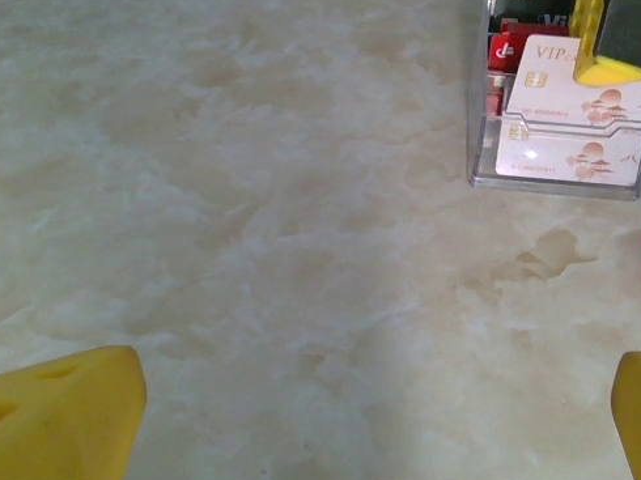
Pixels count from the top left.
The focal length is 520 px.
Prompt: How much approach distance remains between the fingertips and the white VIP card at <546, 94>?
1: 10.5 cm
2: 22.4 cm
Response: 2

